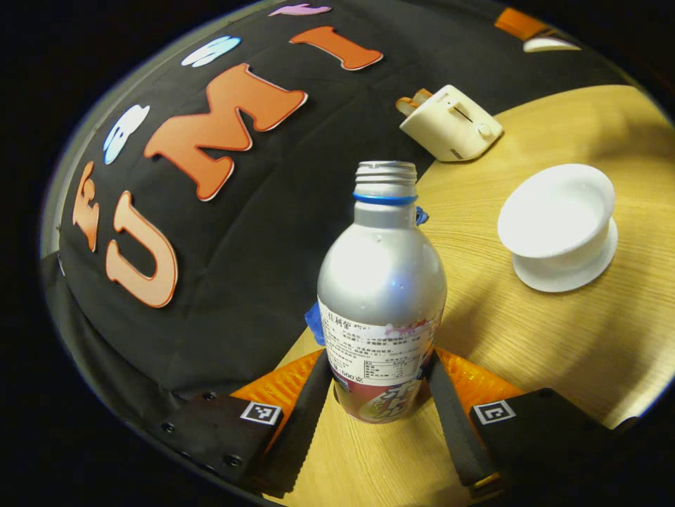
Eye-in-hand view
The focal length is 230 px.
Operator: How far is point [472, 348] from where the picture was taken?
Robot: Close to 12.9cm.
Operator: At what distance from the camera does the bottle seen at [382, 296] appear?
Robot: The depth is 7.5cm.
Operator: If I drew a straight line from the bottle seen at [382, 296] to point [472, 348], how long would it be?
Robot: ~11.6cm
